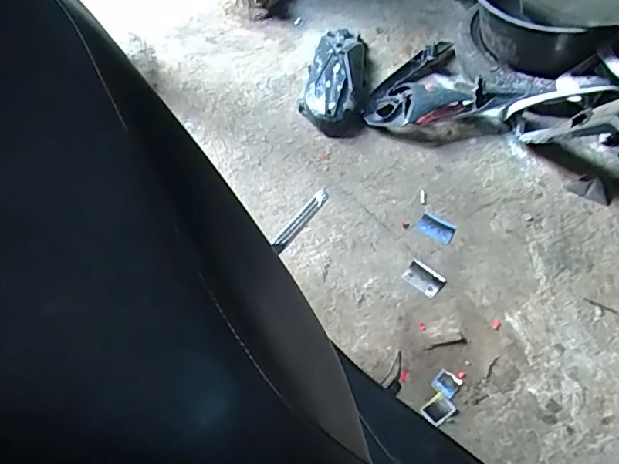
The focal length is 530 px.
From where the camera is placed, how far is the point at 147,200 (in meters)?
0.50

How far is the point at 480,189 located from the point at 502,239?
151mm

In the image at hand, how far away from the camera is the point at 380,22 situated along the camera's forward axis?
5.658ft

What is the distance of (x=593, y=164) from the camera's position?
1.39 meters

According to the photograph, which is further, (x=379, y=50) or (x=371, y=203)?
(x=379, y=50)

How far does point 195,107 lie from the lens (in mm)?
1531

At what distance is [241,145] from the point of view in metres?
1.44

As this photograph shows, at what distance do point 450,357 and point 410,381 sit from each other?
0.11 metres

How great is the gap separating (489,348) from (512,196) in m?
0.43

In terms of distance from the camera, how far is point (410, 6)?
5.783ft

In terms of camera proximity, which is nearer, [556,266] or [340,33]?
[556,266]

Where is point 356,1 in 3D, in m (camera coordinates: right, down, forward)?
(0.157, -0.765, 1.750)

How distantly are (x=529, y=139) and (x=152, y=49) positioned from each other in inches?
44.08

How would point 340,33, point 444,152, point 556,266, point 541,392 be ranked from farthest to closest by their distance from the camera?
point 340,33 → point 444,152 → point 556,266 → point 541,392

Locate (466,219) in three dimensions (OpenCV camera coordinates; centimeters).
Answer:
(39.4, -3.2, 132.7)

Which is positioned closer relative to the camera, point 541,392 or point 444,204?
point 541,392

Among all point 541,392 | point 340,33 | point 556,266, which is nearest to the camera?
point 541,392

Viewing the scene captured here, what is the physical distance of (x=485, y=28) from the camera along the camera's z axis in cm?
152.5

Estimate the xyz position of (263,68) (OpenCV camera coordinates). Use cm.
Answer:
(-14.0, -49.9, 161.0)

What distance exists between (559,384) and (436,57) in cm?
96.9

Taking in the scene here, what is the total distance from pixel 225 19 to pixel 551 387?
1447mm

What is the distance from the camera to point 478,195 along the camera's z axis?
136.3cm

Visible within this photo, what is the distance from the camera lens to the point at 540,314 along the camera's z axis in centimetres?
118.4
